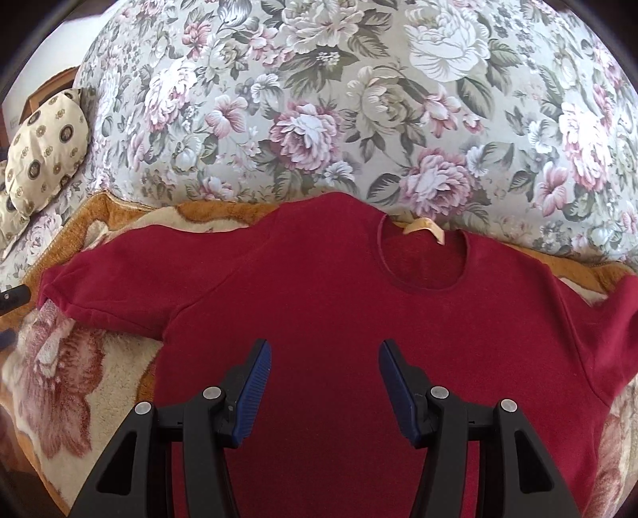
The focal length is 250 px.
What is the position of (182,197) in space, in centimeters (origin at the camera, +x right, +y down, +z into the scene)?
(-21.6, -13.3, 32.2)

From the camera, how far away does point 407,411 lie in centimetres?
7.2

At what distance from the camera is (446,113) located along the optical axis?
185mm

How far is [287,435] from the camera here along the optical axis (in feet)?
0.389

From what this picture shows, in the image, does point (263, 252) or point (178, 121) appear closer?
point (263, 252)

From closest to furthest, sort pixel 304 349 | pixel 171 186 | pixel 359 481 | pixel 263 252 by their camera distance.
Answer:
pixel 359 481 → pixel 304 349 → pixel 263 252 → pixel 171 186

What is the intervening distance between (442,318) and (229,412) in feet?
0.514

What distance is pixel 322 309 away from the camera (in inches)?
6.87

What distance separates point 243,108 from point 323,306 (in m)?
0.253

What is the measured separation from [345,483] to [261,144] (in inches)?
12.54

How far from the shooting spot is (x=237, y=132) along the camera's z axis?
0.246 m

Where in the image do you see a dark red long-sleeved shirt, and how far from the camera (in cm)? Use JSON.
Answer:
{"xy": [319, 302], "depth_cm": 17.8}

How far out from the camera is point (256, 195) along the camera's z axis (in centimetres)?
29.4

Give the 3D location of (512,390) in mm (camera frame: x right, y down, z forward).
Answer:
(131, 73, 118)

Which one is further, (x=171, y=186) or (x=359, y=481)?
(x=171, y=186)

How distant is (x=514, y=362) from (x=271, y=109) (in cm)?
33.6

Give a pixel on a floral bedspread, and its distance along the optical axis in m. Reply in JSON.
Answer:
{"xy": [359, 99], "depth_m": 0.201}

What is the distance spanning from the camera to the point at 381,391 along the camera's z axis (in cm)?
13.4

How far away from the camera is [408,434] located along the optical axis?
0.066 meters

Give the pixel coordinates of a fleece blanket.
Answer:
[60, 378]

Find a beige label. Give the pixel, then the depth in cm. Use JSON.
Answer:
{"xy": [427, 223], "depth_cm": 22.5}
